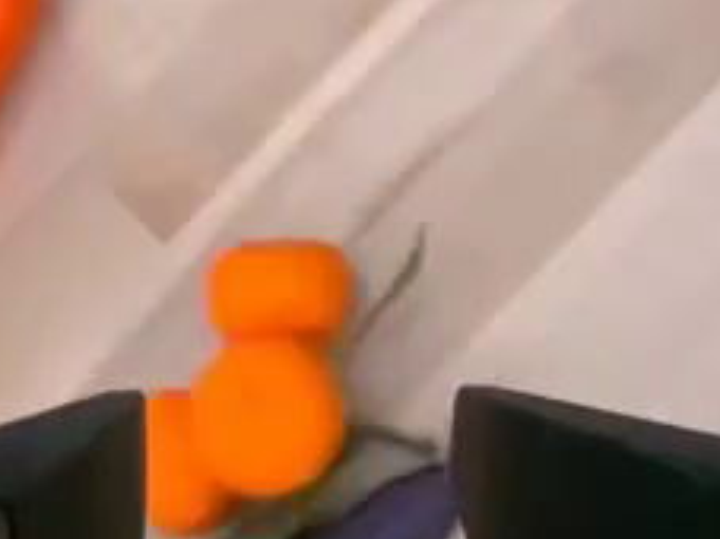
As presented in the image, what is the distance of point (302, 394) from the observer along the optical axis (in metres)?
0.291

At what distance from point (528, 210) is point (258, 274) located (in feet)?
0.293

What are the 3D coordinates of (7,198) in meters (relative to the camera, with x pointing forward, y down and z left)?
(0.359, -0.026, 0.128)

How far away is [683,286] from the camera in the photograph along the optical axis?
328 mm

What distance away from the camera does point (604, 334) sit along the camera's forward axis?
328 millimetres

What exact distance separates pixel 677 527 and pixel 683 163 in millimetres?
274

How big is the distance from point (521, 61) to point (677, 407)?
0.391 ft

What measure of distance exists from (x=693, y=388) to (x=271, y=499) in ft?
0.425

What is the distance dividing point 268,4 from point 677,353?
17.7cm

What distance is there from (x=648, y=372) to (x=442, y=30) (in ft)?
0.423

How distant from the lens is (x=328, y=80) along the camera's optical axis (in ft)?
1.162

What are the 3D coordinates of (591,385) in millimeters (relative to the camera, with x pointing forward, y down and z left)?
(326, 35, -68)

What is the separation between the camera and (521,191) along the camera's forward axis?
1.114 feet

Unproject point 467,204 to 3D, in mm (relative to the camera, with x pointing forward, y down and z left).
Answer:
(341, -21, -33)

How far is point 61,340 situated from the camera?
346 millimetres

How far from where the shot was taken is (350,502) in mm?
326

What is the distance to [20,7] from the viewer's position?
1.138 ft

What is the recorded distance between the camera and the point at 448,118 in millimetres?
347
